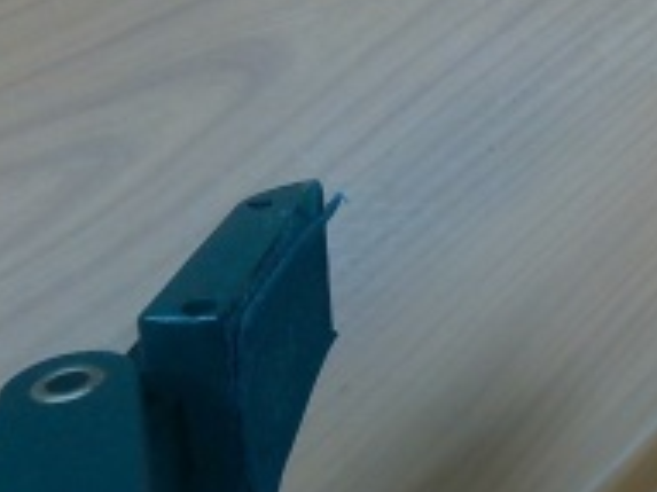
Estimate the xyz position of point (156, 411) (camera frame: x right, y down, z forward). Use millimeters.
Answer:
(-15, 15, 73)

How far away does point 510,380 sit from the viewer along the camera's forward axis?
0.142 meters

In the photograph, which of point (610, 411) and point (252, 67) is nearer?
point (610, 411)

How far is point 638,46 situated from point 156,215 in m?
0.115

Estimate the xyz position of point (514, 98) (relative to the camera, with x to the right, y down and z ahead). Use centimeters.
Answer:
(4.2, -3.4, 16.4)

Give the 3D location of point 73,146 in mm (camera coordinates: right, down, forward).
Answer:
(-52, -21, 169)

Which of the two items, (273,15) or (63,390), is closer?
(63,390)

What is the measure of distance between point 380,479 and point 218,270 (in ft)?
0.238

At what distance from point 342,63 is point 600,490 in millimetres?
106

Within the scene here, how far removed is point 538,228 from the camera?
15.3 centimetres

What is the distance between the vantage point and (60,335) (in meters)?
0.155

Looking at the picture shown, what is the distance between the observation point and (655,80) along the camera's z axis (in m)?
0.163

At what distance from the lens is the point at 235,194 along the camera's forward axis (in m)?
0.162

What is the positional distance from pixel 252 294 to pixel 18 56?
0.417 feet

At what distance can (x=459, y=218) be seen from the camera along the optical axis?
0.510 feet

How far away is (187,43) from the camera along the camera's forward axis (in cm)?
17.7

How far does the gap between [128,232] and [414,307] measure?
6.0cm

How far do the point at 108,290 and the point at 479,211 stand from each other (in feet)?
0.247

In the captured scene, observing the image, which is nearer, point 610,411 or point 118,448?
point 118,448

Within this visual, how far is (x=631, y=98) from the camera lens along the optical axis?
162 millimetres

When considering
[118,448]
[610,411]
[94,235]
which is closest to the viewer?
[118,448]

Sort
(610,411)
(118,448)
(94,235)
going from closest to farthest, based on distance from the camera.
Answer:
(118,448) < (610,411) < (94,235)

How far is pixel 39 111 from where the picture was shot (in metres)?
0.173
